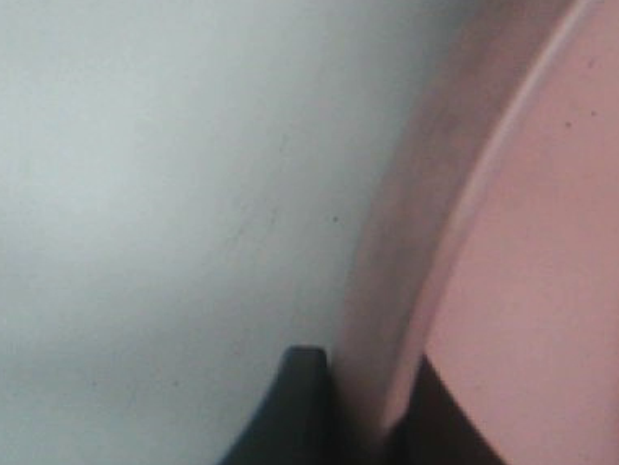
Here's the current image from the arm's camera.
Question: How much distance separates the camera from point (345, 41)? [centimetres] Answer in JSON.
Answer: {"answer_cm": 21.7}

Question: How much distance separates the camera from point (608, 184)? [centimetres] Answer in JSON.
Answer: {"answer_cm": 13.4}

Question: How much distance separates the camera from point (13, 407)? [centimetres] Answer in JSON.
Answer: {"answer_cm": 19.4}

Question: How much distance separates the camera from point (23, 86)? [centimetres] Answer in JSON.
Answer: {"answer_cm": 17.9}

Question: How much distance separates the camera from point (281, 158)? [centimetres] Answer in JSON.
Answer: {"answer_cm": 21.6}

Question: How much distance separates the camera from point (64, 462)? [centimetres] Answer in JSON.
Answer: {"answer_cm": 20.3}

